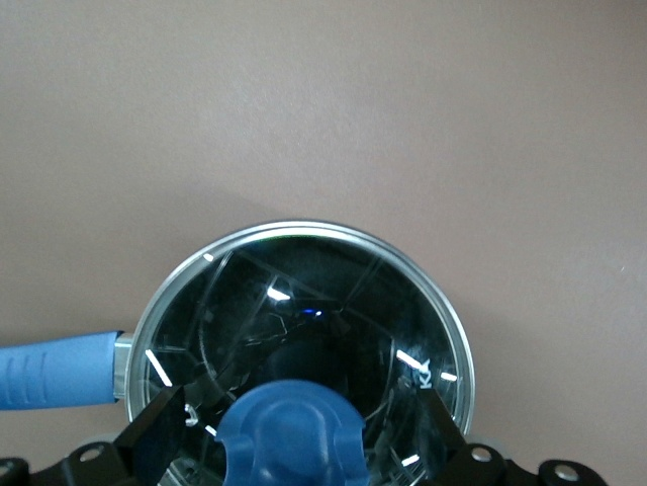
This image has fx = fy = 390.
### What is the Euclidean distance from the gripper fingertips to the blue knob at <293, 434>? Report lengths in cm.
~2.4cm.

